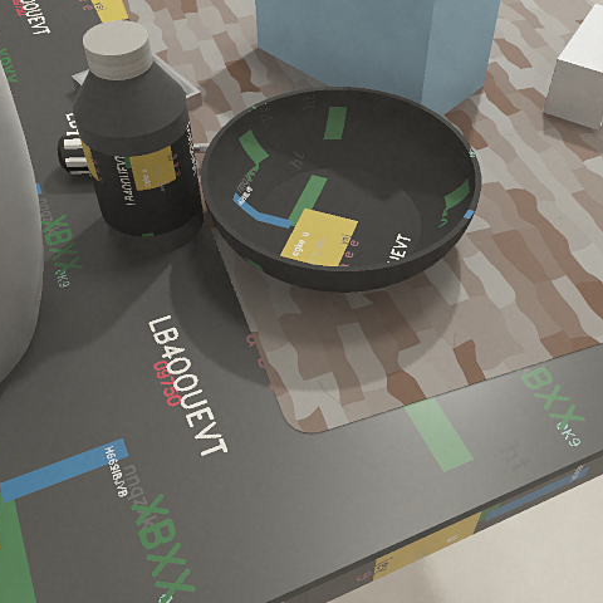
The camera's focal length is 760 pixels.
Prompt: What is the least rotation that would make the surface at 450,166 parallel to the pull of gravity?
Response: 26 deg

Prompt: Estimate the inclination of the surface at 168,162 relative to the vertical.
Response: 0 deg

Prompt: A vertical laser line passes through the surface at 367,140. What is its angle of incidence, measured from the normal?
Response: 48 deg

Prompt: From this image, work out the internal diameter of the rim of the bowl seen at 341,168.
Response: 6 in

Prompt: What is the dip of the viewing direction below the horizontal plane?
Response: 50 deg

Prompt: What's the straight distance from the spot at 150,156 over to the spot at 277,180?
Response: 4 in

